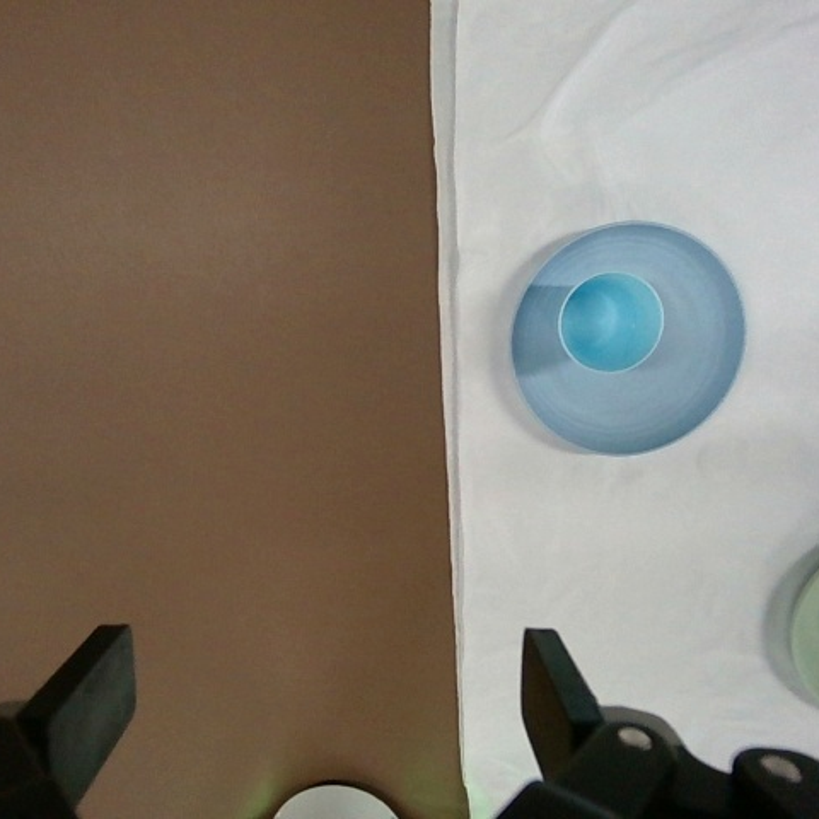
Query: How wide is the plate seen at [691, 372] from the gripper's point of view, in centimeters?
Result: I'd say 20.0 cm.
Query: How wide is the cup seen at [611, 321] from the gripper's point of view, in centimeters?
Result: I'd say 8.8 cm.
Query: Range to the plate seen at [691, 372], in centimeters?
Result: Close to 57.5 cm.
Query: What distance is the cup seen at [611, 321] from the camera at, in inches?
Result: 22.4 in, roughly.
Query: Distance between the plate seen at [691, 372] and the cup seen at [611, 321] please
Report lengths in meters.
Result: The distance is about 0.085 m.
